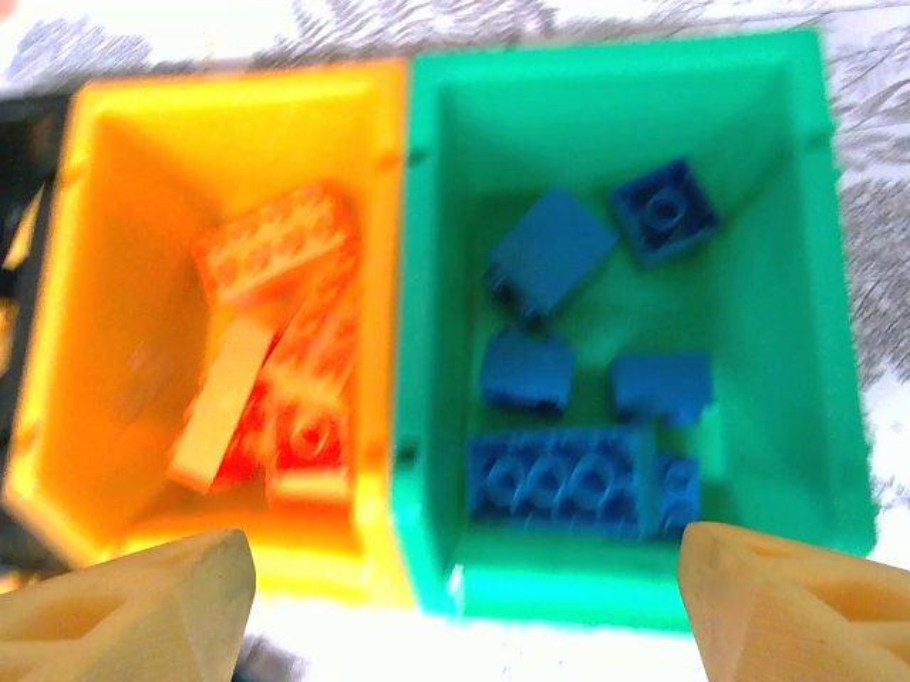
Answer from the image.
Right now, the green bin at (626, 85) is 14 cm from the gripper tips.
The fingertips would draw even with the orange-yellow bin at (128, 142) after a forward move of 15 cm.
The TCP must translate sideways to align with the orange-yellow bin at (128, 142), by 12 cm left.
